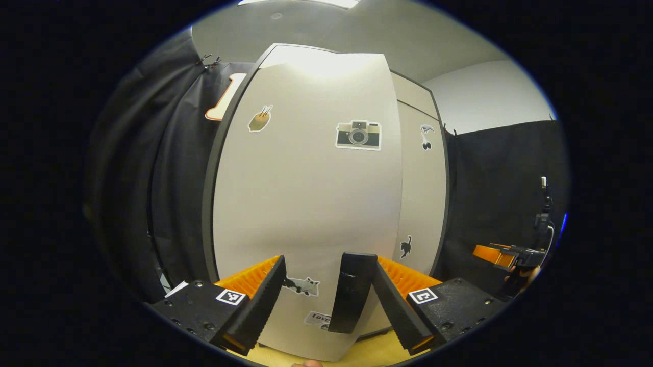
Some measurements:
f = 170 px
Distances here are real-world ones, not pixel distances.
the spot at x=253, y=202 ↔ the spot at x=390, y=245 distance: 16.1 centimeters
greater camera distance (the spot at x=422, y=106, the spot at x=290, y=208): the spot at x=422, y=106
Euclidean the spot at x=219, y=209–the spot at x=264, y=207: 7.5 centimeters
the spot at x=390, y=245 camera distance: 14.9 centimeters
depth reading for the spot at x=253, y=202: 17.6 centimeters
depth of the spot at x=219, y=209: 18.3 centimeters
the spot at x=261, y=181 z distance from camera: 17.8 centimeters
